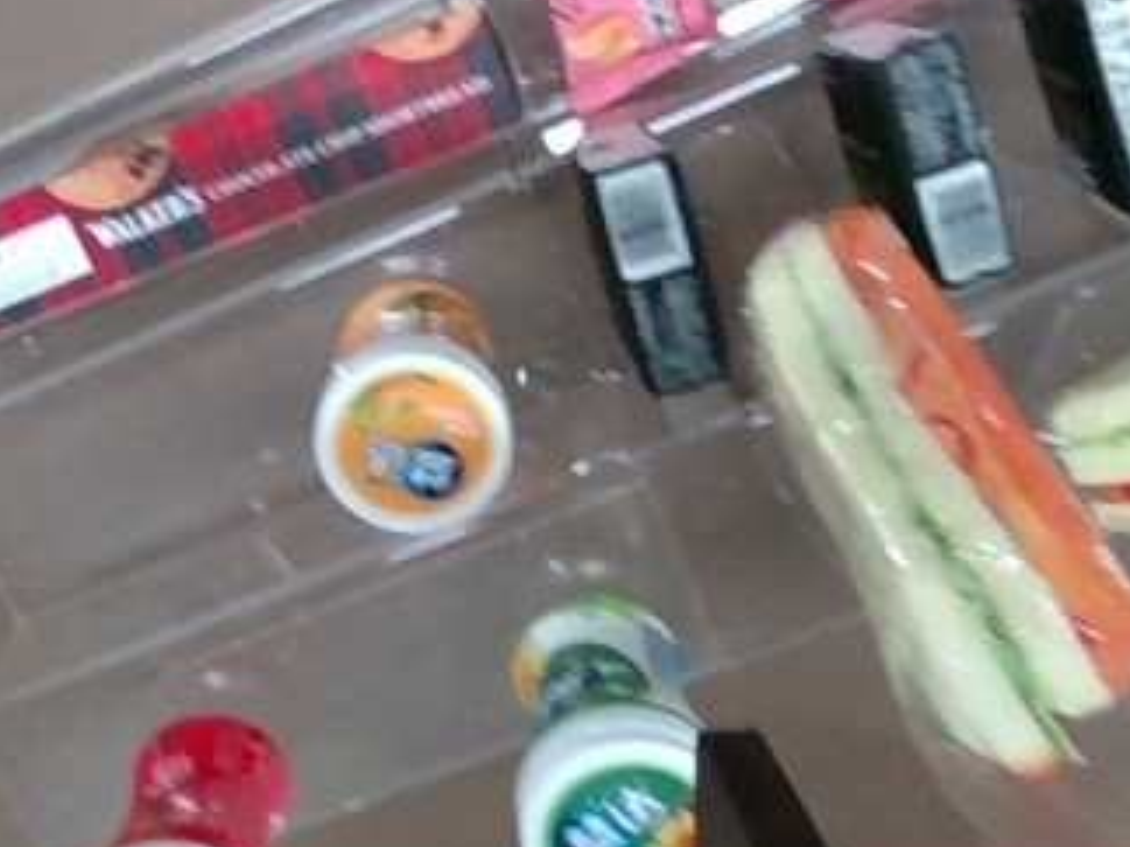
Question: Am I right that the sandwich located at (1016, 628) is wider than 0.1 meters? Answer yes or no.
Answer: no

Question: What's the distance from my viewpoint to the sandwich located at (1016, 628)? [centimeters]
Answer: 31.1 centimeters

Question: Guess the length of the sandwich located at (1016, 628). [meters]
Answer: 0.138 meters

